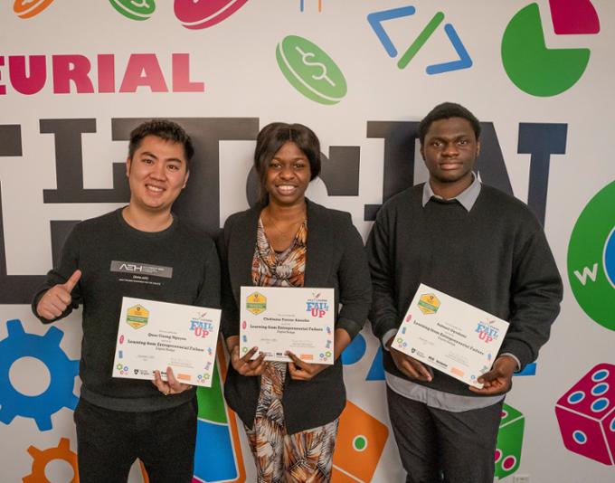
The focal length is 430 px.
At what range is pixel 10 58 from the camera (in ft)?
6.23

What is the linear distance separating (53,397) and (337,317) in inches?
57.5

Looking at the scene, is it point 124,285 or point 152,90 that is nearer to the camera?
point 124,285

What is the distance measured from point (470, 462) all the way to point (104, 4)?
7.81 feet

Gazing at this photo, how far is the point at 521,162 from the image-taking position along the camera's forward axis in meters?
2.00

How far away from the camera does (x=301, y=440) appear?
5.17ft

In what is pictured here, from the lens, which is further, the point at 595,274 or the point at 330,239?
the point at 595,274

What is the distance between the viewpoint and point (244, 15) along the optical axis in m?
1.89

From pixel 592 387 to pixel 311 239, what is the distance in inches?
66.8

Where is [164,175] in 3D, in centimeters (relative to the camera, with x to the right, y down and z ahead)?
(-51, -23, 153)

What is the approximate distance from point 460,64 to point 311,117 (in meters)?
0.71

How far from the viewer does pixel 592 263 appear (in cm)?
207

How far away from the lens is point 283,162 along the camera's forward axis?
1565 millimetres

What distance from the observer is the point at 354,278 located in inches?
63.7

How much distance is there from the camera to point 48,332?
6.72 ft

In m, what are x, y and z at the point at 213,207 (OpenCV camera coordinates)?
(-0.43, -0.16, 1.99)

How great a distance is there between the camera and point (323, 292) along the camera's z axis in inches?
58.6

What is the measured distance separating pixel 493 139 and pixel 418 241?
28.6 inches

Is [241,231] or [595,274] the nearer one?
[241,231]

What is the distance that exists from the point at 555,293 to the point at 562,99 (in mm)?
962

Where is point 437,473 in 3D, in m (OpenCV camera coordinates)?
(0.53, 0.95, 1.78)
